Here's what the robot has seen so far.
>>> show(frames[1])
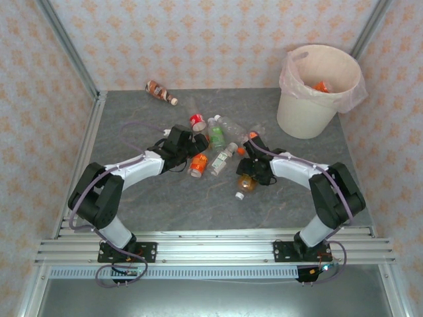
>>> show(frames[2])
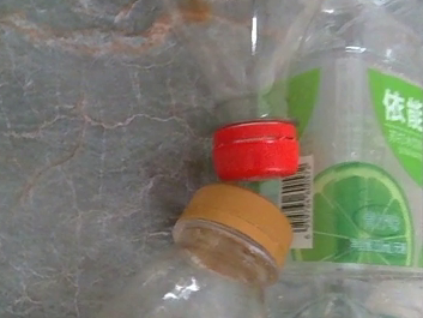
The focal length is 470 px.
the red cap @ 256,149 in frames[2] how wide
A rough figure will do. The real width of the red cap @ 256,149 in frames[2] is roughly 2 cm.
